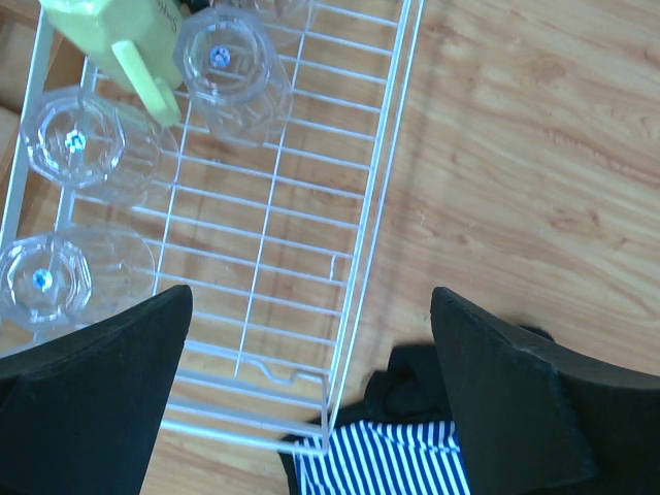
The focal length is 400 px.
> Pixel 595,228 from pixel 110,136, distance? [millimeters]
~450 millimeters
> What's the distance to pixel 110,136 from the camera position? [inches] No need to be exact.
~10 inches
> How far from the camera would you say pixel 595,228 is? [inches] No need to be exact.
~16 inches
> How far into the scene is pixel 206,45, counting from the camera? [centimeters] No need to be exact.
~26 centimeters
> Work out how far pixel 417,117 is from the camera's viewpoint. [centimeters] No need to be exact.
~40 centimeters
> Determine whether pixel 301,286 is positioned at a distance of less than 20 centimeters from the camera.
No
